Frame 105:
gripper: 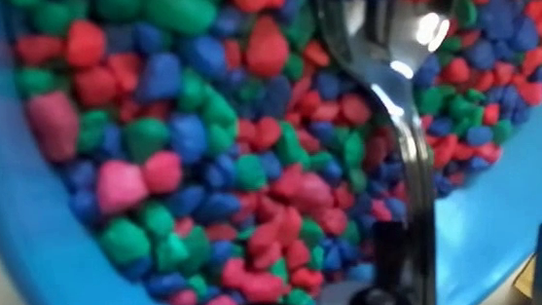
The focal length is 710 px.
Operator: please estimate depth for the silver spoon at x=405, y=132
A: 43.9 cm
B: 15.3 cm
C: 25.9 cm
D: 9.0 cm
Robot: B
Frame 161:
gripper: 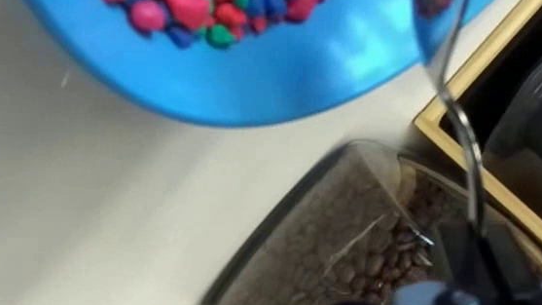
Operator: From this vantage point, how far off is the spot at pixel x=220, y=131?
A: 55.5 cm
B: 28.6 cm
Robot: B
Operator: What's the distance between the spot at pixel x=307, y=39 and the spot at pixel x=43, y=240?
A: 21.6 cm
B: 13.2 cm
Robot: B
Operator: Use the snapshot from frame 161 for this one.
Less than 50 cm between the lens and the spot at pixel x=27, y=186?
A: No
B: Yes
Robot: B
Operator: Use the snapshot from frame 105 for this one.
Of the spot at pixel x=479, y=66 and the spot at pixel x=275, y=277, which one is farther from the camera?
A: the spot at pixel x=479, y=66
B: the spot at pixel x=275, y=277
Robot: A
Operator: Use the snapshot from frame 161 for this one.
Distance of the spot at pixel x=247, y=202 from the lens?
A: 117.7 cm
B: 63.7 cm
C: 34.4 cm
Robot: C
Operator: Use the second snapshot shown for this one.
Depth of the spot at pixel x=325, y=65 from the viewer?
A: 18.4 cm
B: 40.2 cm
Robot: A
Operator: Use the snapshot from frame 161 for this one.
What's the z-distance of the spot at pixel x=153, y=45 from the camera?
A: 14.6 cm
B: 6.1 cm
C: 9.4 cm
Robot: A
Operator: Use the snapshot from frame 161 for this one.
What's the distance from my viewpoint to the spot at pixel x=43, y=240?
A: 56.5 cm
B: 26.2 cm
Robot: B
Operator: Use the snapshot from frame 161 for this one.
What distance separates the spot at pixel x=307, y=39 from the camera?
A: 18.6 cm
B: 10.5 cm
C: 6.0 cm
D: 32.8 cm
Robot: A
